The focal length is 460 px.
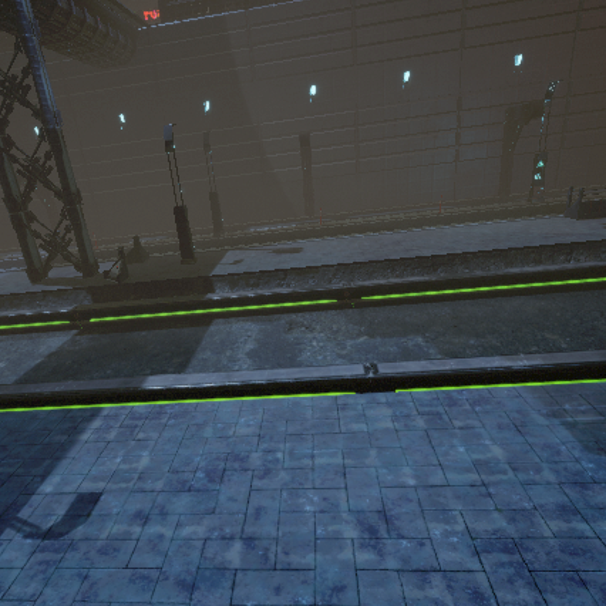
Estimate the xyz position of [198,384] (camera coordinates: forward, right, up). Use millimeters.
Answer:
(9548, -2292, -1803)

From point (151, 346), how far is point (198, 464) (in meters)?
8.37

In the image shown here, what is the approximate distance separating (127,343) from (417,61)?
2450cm

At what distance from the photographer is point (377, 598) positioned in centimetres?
420

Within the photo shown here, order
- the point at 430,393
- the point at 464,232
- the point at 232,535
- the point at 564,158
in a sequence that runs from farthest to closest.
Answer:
1. the point at 564,158
2. the point at 464,232
3. the point at 430,393
4. the point at 232,535

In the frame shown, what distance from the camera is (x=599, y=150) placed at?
3064 cm

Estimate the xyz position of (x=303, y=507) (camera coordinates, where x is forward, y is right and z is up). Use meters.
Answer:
(5.40, 0.00, -2.53)

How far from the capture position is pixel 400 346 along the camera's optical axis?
12.5 meters

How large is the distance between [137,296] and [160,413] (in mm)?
10889

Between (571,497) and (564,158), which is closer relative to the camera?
(571,497)

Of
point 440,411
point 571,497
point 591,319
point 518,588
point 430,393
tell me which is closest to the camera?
point 518,588

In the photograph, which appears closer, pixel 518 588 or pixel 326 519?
pixel 518 588

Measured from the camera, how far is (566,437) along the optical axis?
6515 mm

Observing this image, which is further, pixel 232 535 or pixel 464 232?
pixel 464 232

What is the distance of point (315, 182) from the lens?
31095 millimetres

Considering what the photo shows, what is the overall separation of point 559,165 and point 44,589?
112 ft

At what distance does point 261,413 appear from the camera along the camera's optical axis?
7.58 metres

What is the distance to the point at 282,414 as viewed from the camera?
7.50 metres

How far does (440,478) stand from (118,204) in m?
30.9

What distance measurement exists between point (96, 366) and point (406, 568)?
1095 centimetres

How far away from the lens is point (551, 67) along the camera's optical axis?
29.3 meters

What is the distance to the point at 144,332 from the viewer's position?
15.3 meters

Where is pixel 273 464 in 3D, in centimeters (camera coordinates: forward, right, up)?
(623, -43, -230)
